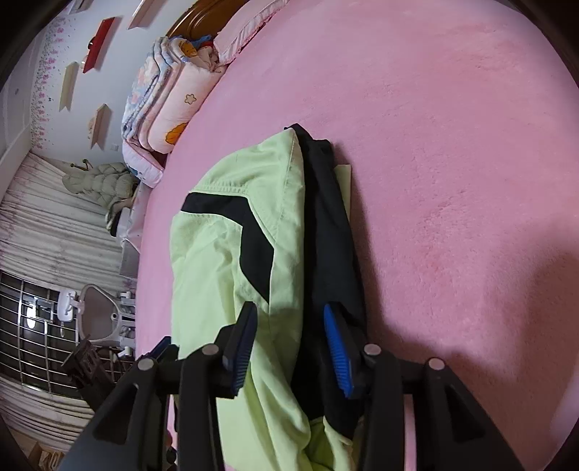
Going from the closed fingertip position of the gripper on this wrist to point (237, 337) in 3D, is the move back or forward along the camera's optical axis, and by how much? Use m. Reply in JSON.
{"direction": "back", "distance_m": 0.046}

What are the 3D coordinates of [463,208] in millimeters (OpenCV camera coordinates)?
(91, -21, 89)

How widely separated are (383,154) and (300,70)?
0.807ft

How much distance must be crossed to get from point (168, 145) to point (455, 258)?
144.3 centimetres

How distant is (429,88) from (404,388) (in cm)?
18.8

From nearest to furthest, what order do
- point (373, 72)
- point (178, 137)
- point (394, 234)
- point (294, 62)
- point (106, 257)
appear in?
point (394, 234)
point (373, 72)
point (294, 62)
point (178, 137)
point (106, 257)

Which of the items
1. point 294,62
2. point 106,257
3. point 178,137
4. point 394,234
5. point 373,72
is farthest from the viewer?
point 106,257

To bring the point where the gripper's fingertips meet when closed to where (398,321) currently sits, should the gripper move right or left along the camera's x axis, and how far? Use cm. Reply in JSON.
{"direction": "right", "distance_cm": 5.7}

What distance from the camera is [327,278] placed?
0.122 m

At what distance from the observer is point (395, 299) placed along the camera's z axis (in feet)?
0.361

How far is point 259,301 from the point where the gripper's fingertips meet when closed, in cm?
2.1

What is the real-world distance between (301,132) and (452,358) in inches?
7.48

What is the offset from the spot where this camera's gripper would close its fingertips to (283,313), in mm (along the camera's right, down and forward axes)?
(-5, -1, -11)

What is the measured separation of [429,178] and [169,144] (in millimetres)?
1404

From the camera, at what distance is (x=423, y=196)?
0.357 ft

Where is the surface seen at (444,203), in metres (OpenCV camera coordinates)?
(0.084, -0.025, 0.098)

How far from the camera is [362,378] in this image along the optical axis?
0.063m

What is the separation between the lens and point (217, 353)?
0.072 meters

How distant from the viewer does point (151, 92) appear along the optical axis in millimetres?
777

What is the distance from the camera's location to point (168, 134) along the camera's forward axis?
3.366ft

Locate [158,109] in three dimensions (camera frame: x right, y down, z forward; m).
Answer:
(-0.733, -0.777, 0.884)

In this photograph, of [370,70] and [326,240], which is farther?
[370,70]

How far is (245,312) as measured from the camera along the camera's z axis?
4.05 inches

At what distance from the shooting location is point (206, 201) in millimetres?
209

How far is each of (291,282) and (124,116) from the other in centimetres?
149.7

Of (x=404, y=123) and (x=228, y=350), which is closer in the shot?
(x=228, y=350)

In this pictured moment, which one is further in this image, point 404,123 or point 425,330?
point 404,123
